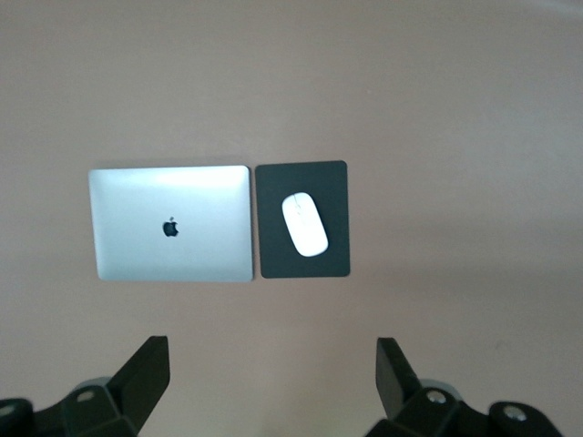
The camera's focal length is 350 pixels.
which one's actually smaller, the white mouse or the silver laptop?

white mouse

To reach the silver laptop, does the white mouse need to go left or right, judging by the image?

left

